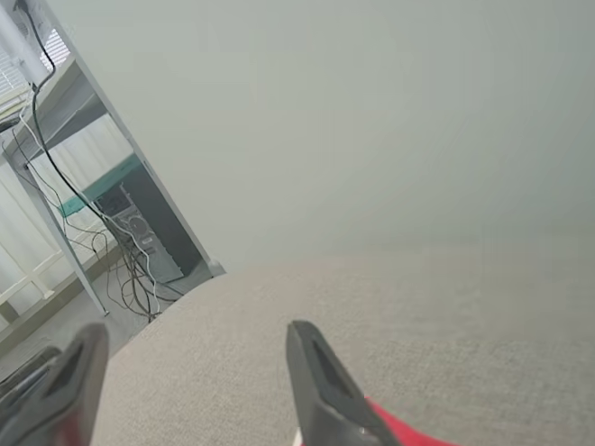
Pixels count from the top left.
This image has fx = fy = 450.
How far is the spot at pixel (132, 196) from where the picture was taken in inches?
57.4

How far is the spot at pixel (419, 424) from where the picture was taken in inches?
8.8

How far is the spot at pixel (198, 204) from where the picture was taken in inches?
32.9

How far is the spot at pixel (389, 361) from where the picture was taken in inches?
11.0

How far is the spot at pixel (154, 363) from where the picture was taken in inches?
17.3

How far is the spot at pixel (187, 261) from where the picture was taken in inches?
61.7

